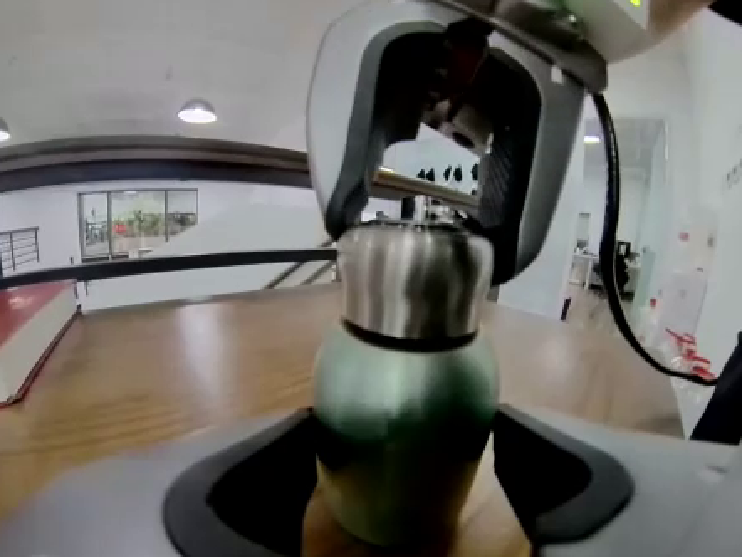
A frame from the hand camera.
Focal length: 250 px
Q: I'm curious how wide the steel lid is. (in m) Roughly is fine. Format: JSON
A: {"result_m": 0.04}
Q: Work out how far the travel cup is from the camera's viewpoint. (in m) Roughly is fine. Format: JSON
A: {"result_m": 0.07}
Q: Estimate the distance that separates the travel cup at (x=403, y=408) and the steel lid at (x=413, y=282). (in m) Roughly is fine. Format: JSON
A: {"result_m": 0.03}
